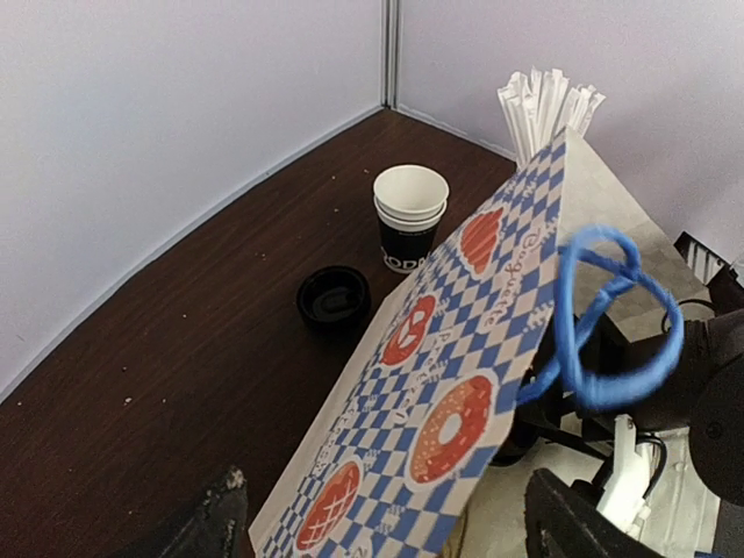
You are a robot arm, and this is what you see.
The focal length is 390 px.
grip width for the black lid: 0.090 meters.
